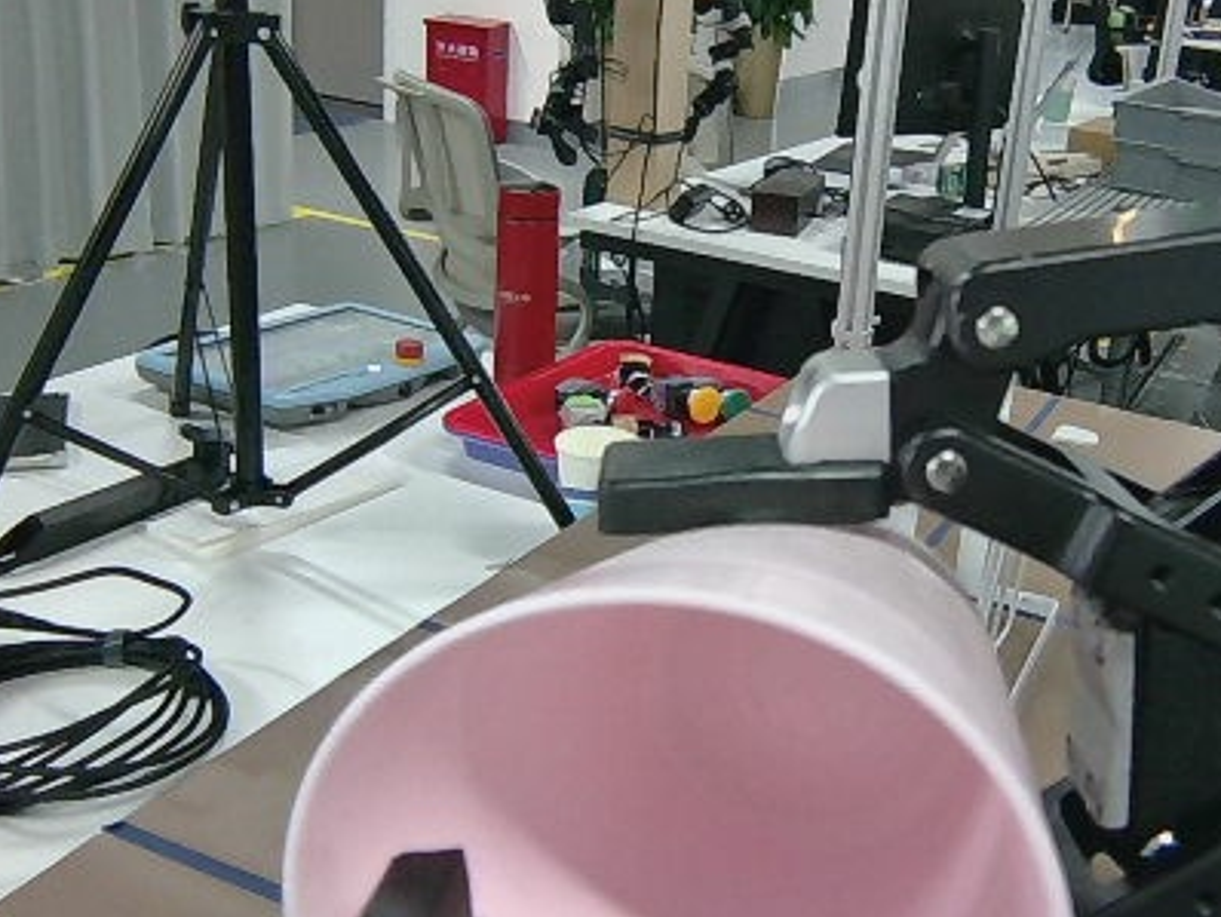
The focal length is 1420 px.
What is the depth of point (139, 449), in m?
1.286
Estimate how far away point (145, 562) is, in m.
1.093
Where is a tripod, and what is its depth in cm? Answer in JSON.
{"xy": [225, 473], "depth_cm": 120.5}
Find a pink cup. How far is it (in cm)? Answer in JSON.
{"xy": [722, 765], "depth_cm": 20.7}
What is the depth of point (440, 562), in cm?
114.2
